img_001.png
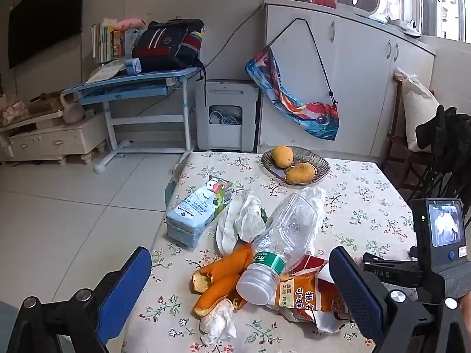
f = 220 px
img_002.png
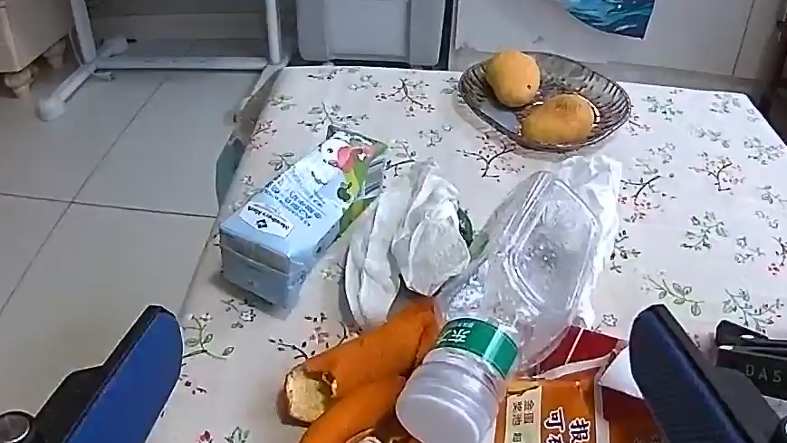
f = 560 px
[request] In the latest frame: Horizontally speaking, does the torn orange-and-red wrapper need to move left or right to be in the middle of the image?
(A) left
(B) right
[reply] (A) left
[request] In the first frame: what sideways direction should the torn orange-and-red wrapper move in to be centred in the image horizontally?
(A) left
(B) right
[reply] (A) left
